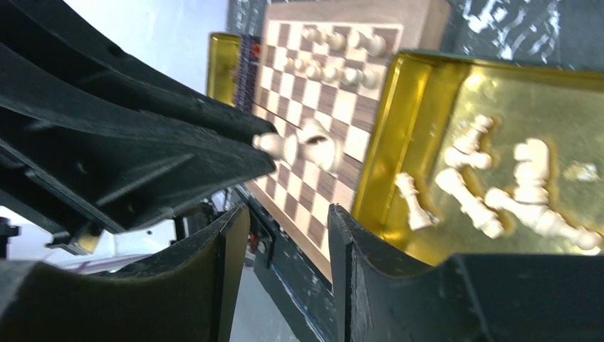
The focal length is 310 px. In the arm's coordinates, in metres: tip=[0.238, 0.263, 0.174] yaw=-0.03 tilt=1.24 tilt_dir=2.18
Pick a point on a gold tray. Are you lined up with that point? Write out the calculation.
Gold tray: at (542, 102)
Spot straight below the gripper: (455, 197)
Offset right in the image ≈ 0.047 m
Offset up in the image ≈ 0.060 m
Image right, in the arm's axes = (cos(yaw), sin(yaw)) = (cos(-0.03), sin(-0.03)) = (1.000, -0.030)
Image up, in the arm's axes = (-sin(yaw), cos(yaw)) = (0.030, 1.000)
Move = offset right × image right + offset up × image up = 0.047 × (1.000, -0.030) + 0.060 × (0.030, 1.000) = (0.049, 0.059) m
Goal = tip + move = (0.238, 0.263) + (0.049, 0.059) = (0.287, 0.322) m
Length of the move = √(0.049² + 0.059²) = 0.077 m
Lined up (within 0.02 m)? 0.077 ≥ 0.02, so no
